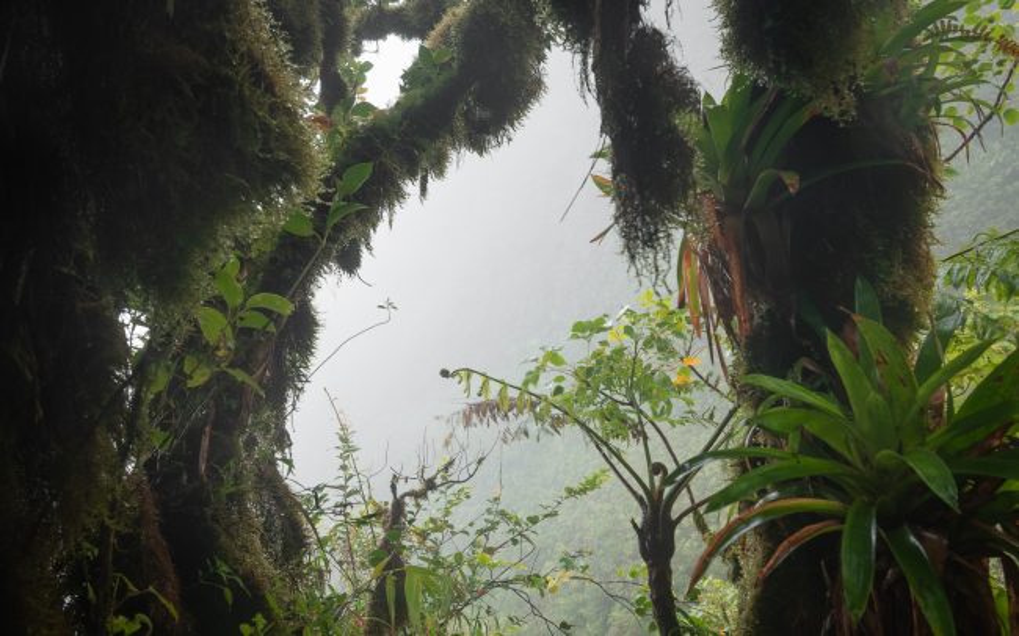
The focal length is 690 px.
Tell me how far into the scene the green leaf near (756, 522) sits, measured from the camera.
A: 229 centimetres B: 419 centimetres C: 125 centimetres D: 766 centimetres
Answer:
C
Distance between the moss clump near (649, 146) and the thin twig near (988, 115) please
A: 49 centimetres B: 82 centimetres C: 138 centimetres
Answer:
B
